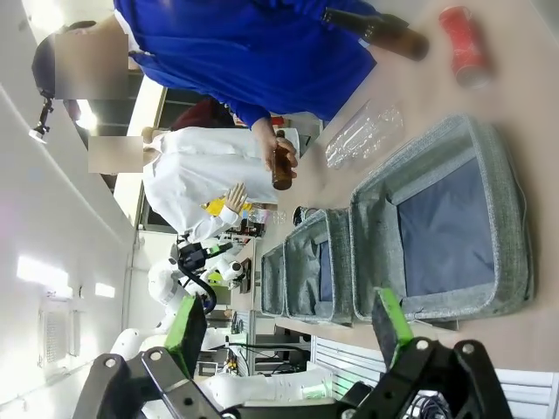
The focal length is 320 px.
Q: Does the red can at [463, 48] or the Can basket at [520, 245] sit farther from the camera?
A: red can
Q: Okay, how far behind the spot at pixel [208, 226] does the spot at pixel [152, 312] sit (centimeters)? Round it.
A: 374
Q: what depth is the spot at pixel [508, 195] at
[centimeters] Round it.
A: 26
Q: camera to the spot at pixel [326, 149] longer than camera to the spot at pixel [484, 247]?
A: yes
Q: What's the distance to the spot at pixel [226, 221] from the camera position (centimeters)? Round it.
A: 136
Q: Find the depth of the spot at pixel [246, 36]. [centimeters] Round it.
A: 60
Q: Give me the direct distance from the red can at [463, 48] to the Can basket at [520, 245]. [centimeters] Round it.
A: 27
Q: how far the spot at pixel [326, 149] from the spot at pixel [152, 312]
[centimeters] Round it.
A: 522
